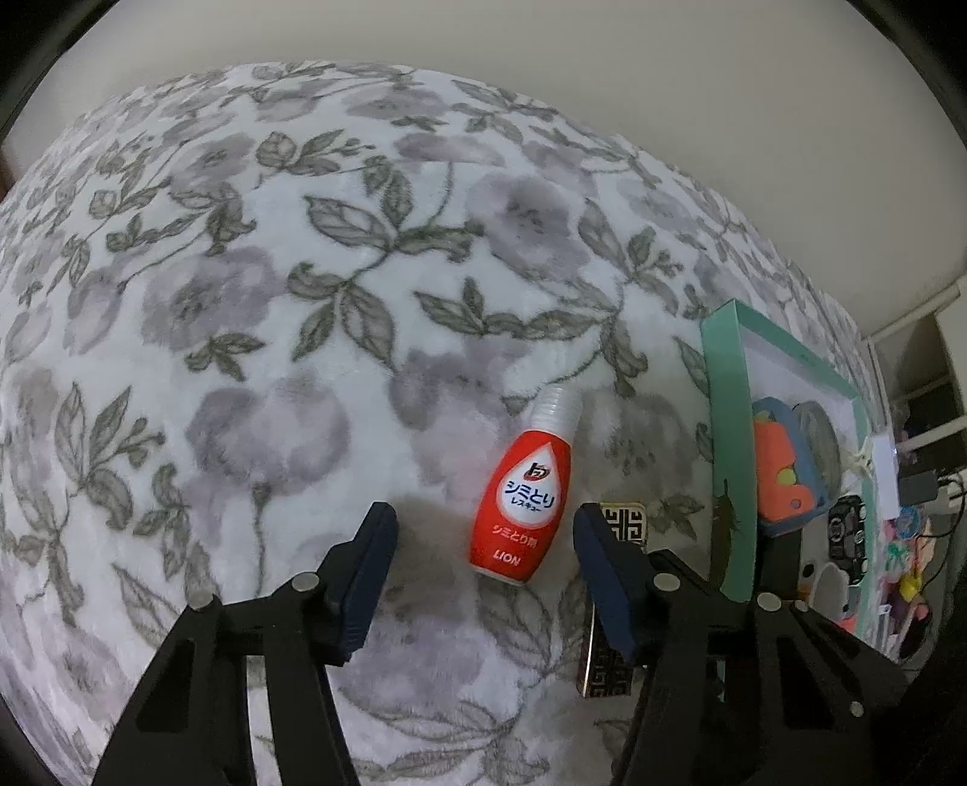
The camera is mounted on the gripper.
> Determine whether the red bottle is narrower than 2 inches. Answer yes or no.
yes
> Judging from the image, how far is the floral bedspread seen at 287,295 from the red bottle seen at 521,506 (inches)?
about 5.0 inches
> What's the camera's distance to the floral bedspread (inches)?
about 5.4 inches
